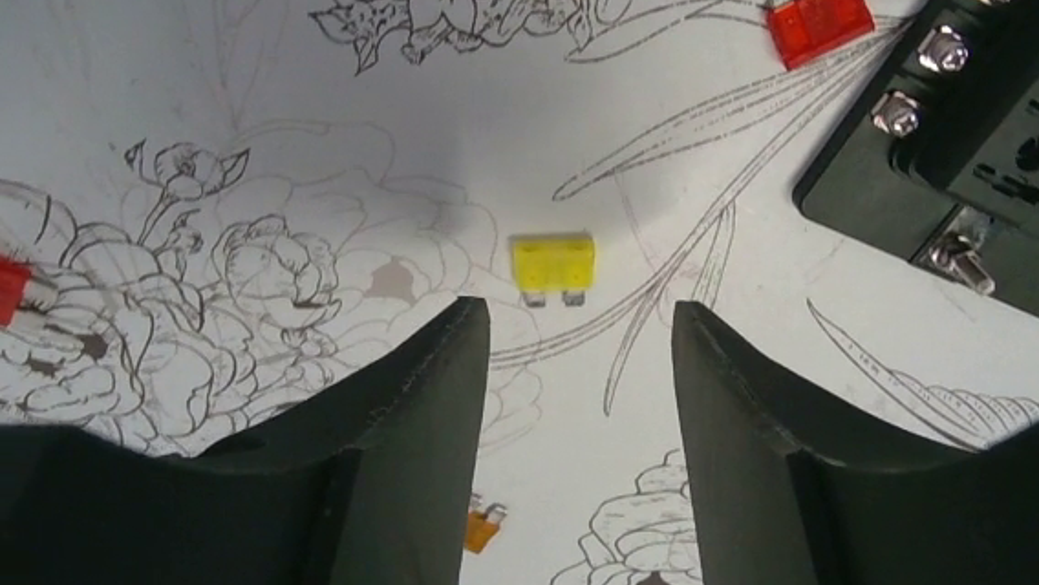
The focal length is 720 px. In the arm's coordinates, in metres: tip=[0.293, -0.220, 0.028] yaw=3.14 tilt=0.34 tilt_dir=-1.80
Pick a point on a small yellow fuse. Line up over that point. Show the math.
Small yellow fuse: at (555, 262)
Where the gripper would land: (552, 256)
Error right in the image ≈ 0.001 m
Error up in the image ≈ -0.002 m
Image right, in the arm's axes = (cos(yaw), sin(yaw)) = (cos(3.14), sin(3.14)) = (-1.000, 0.002)
Image up, in the arm's axes = (-sin(yaw), cos(yaw)) = (-0.002, -1.000)
Move = error right × image right + error up × image up = 0.001 × (-1.000, 0.002) + (-0.002) × (-0.002, -1.000) = (-0.001, 0.002) m
Target = tip + move = (0.293, -0.220) + (-0.001, 0.002) = (0.292, -0.218) m
Length of the move = √((-0.001)² + 0.002²) = 0.002 m
Lined up to begin with (within 0.02 m)? 0.002 < 0.02, so yes
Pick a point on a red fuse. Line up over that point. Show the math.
Red fuse: at (818, 15)
Where the gripper would land: (552, 256)
Error right in the image ≈ 0.054 m
Error up in the image ≈ 0.055 m
Image right, in the arm's axes = (cos(yaw), sin(yaw)) = (cos(3.14), sin(3.14)) = (-1.000, 0.002)
Image up, in the arm's axes = (-sin(yaw), cos(yaw)) = (-0.002, -1.000)
Move = error right × image right + error up × image up = 0.054 × (-1.000, 0.002) + 0.055 × (-0.002, -1.000) = (-0.054, -0.055) m
Target = tip + move = (0.293, -0.220) + (-0.054, -0.055) = (0.239, -0.275) m
Length of the move = √((-0.054)² + (-0.055)²) = 0.077 m
Lined up to begin with (within 0.02 m)? 0.077 ≥ 0.02, so no
